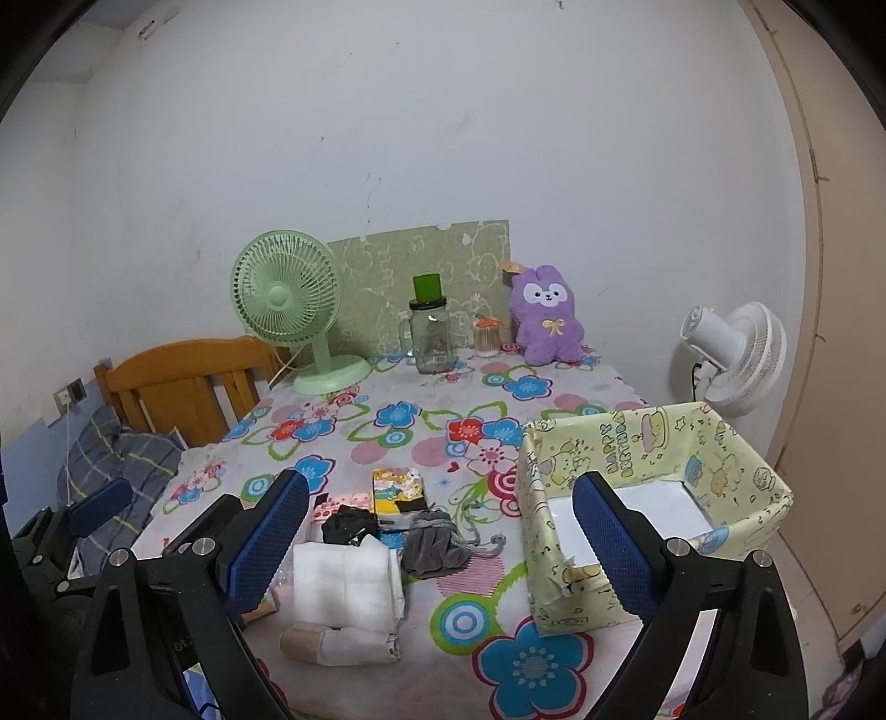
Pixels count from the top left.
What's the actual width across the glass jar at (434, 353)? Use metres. Approximately 0.074 metres
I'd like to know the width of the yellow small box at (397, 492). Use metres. Approximately 0.051 metres
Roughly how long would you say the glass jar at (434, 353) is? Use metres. Approximately 0.139 metres
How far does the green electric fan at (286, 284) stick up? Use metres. Approximately 0.298 metres
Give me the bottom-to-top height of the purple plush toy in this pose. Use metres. Approximately 0.152 metres
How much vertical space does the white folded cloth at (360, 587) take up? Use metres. Approximately 0.055 metres
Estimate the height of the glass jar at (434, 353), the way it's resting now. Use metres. Approximately 0.134 metres
